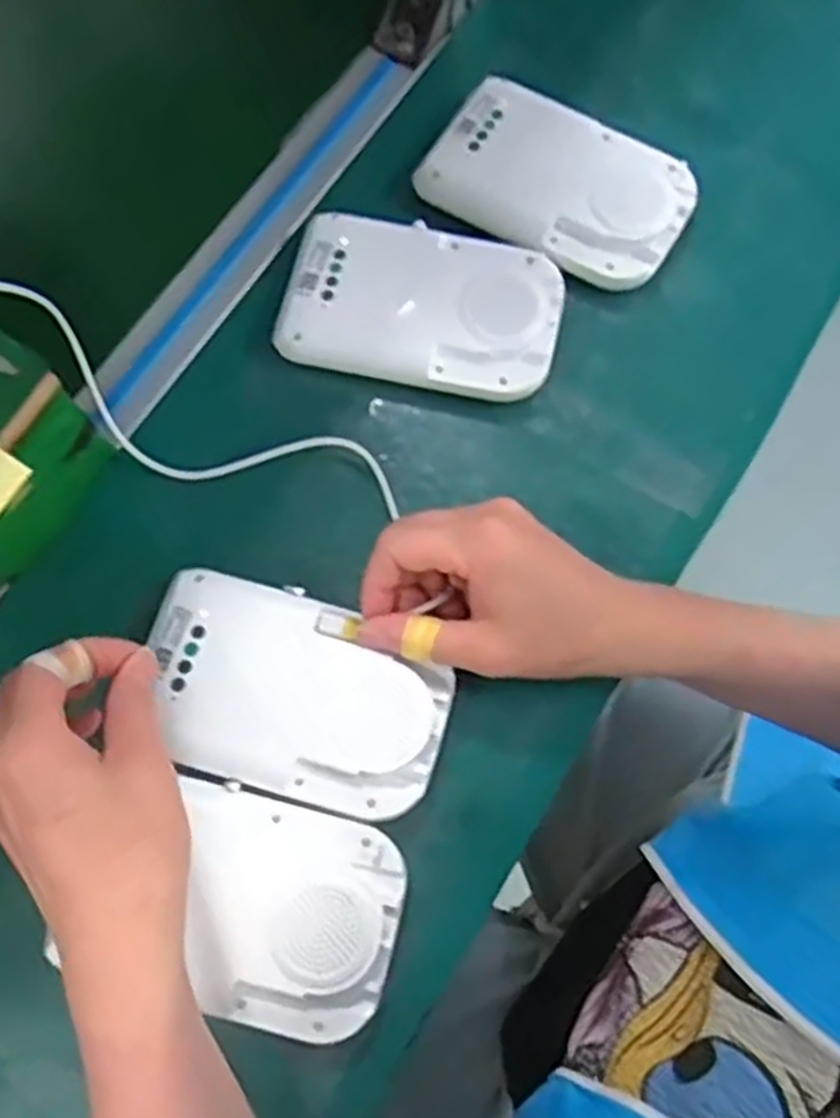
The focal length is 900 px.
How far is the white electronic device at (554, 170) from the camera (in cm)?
53.0
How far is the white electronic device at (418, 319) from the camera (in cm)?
50.7
